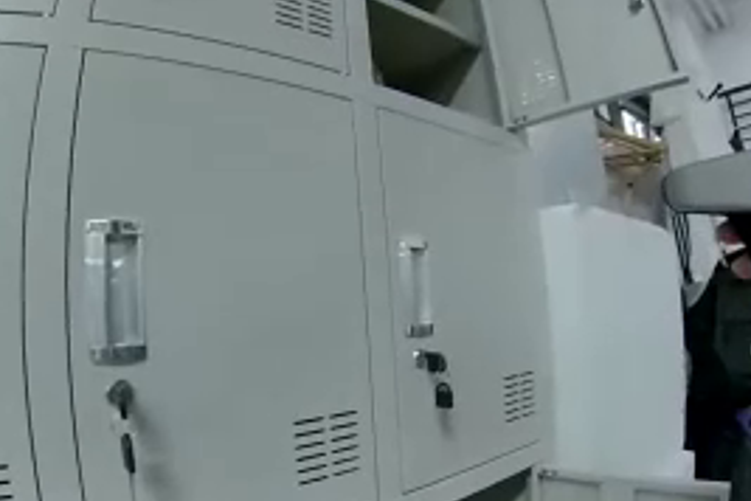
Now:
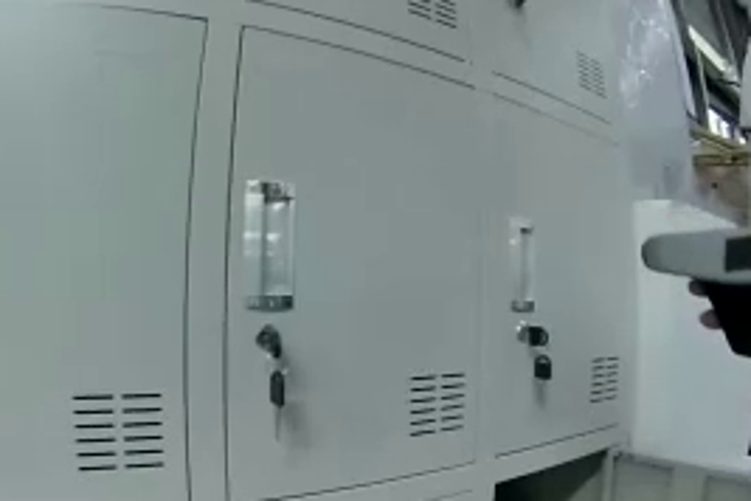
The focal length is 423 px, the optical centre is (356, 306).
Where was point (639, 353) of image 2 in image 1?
[555, 365]
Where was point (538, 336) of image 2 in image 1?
[436, 362]
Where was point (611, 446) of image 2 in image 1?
[534, 464]
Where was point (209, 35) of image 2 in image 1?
[47, 62]
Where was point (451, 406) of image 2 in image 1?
[343, 448]
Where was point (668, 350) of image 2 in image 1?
[585, 360]
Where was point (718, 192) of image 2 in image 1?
[634, 192]
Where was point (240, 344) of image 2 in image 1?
[89, 403]
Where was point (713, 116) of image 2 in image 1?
[626, 117]
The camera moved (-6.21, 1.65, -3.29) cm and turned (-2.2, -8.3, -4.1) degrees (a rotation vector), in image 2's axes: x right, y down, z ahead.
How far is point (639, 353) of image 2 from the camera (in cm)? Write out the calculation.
Same point in image 1: (555, 365)
Lens distortion: too large to triangulate
Depth by eye ≈ 58.0 cm
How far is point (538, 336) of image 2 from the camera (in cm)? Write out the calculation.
Same point in image 1: (436, 362)
Lens distortion: too large to triangulate
Depth by eye ≈ 45.0 cm
